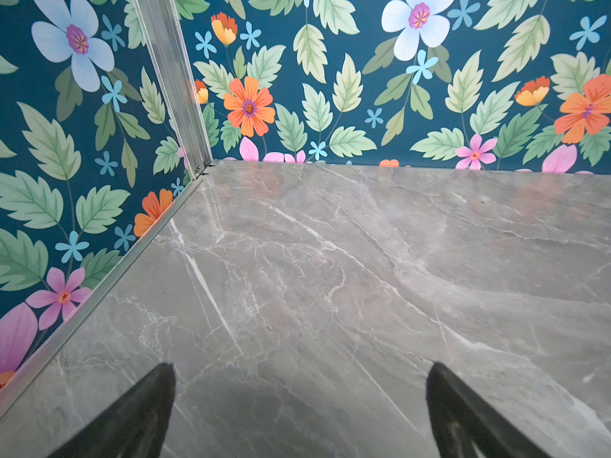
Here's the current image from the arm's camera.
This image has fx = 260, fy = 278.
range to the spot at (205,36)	376 mm
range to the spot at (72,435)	162 mm
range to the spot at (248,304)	231 mm
